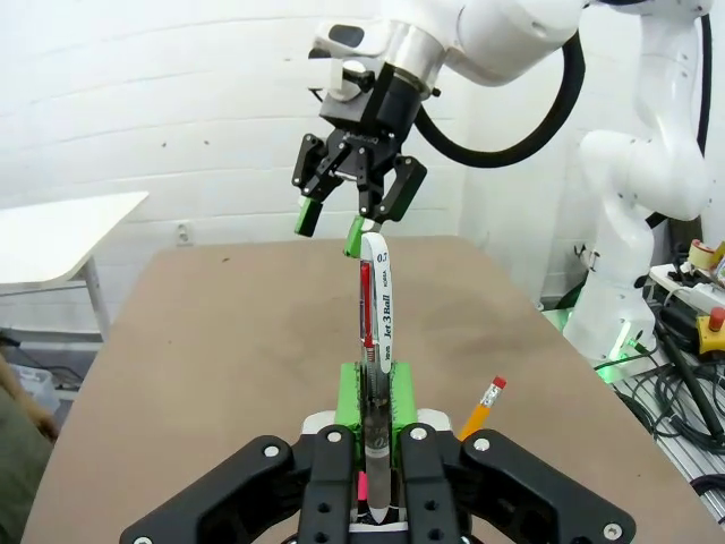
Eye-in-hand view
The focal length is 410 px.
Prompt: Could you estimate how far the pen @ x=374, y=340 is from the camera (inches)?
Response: 5.2 inches

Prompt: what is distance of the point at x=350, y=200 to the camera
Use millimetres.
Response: 1572 millimetres

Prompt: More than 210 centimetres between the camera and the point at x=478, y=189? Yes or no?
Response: no

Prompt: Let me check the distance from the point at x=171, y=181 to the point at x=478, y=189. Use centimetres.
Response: 122.9 centimetres

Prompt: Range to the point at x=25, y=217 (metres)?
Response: 0.857 metres

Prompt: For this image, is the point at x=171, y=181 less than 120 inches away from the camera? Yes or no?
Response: yes

